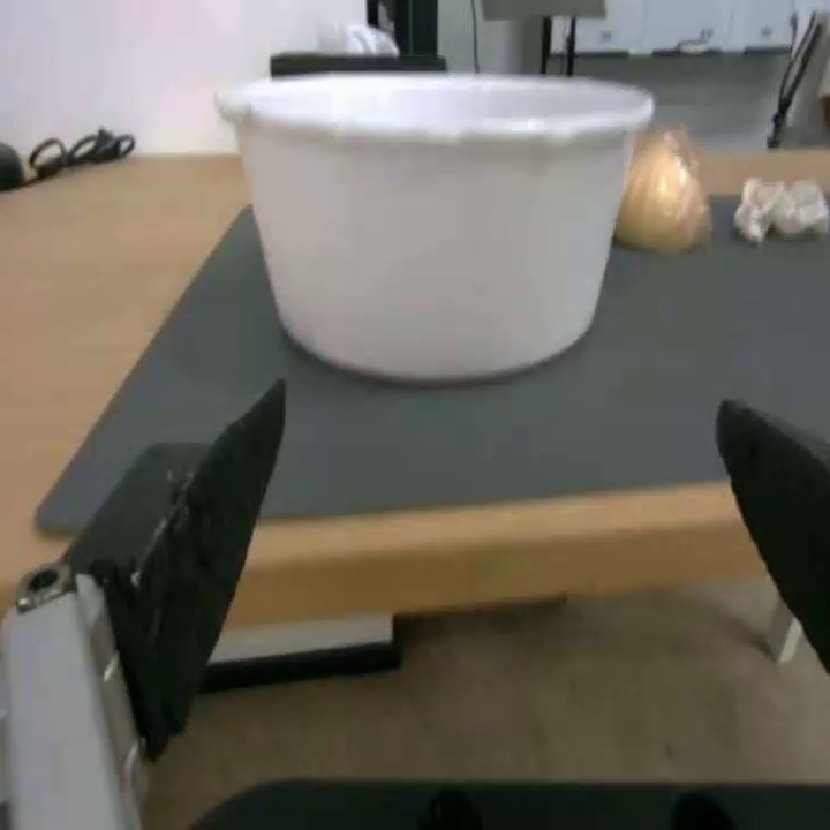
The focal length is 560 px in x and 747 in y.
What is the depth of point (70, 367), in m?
0.296
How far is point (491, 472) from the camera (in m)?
0.233
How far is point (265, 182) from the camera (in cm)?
24.8
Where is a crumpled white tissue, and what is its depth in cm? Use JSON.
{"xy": [784, 209], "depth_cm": 45.6}
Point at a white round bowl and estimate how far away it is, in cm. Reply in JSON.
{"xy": [435, 218], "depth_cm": 23.1}
